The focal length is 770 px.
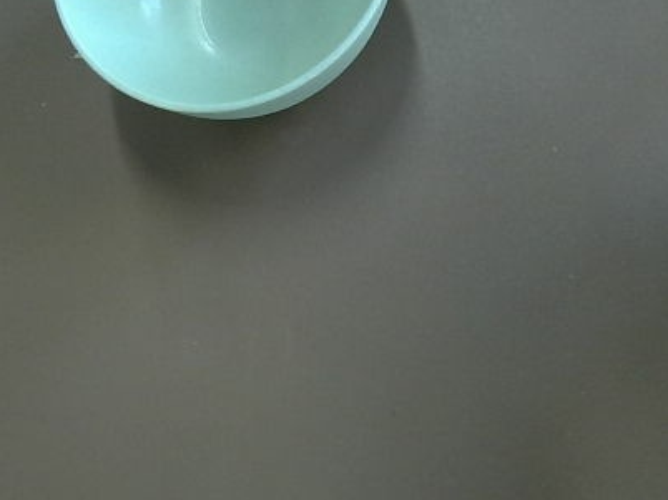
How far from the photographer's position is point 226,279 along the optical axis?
1.064 ft

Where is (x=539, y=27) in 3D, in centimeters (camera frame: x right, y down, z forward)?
(8.4, -9.1, 31.3)

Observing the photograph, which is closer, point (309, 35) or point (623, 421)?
point (623, 421)

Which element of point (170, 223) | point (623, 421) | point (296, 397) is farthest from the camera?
point (170, 223)

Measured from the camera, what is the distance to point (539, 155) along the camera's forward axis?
306 mm

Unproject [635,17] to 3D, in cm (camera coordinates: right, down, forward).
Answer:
(12.1, -9.3, 30.6)

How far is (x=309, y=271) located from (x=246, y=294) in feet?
0.094

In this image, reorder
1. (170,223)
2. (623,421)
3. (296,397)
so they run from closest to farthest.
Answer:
(623,421), (296,397), (170,223)

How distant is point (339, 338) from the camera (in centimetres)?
31.2

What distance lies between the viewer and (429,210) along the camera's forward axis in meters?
0.312

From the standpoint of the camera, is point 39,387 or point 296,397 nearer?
point 296,397

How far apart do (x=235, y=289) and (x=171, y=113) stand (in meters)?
0.084

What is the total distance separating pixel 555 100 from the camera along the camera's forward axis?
0.308 meters

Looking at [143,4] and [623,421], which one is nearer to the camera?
[623,421]

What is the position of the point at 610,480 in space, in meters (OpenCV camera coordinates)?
(0.103, 0.086, 0.286)

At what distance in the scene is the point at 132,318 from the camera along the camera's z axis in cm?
33.0

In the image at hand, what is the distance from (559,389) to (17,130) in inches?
10.31

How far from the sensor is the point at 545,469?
291 mm

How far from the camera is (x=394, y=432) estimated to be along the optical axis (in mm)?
303

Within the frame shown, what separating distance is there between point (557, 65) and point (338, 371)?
152 millimetres

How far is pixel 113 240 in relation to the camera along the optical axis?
33.7cm

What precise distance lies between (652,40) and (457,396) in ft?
0.528

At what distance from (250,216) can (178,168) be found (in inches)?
1.56
